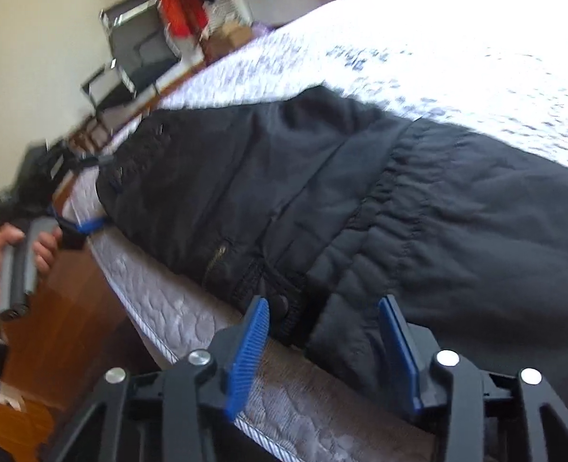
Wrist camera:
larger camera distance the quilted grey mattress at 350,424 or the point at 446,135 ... the point at 446,135
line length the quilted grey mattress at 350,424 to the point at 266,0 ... 300 centimeters
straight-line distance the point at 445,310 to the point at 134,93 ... 181 centimeters
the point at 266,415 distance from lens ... 18 centimeters
